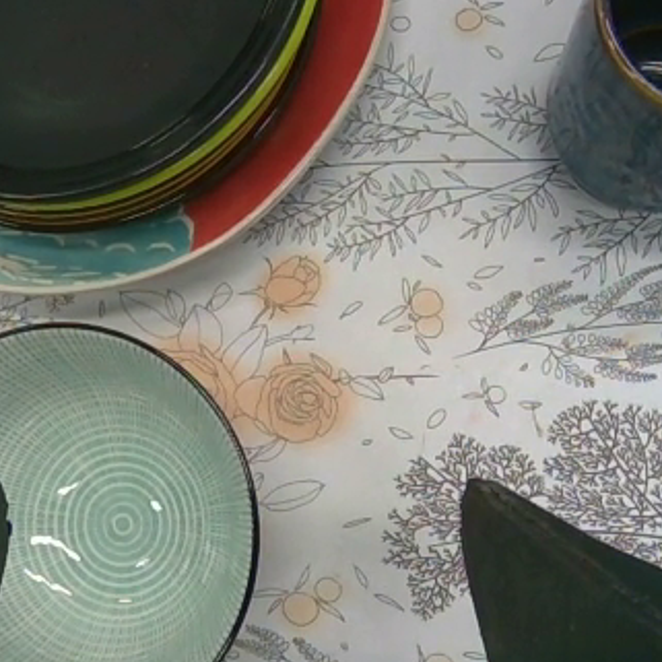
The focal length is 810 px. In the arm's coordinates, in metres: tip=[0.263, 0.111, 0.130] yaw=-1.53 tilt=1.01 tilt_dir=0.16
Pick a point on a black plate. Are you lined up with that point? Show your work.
Black plate: at (40, 36)
Going straight down, the gripper lands at: (304, 501)
Gap right in the image ≈ -0.072 m
Gap up in the image ≈ 0.139 m
Image right, in the arm's axes = (cos(yaw), sin(yaw)) = (cos(-1.53), sin(-1.53)) = (0.041, -0.999)
Image up, in the arm's axes = (-sin(yaw), cos(yaw)) = (0.999, 0.041)
Move = gap right · image right + gap up · image up = -0.072 · (0.041, -0.999) + 0.139 · (0.999, 0.041) = (0.136, 0.078) m
Target = tip + move = (0.263, 0.111) + (0.136, 0.078) = (0.399, 0.189) m
Length of the move = √(0.136² + 0.078²) = 0.157 m
Lined up (within 0.02 m)? 0.157 ≥ 0.02, so no
